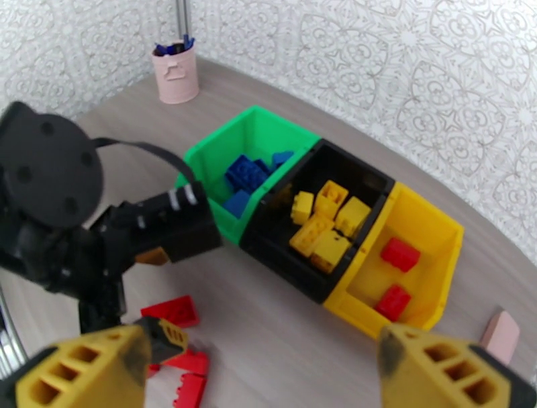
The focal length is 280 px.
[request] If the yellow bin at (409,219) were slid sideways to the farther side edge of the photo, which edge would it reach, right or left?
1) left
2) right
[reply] 1
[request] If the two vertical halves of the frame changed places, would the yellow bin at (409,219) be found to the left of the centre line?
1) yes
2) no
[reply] 1
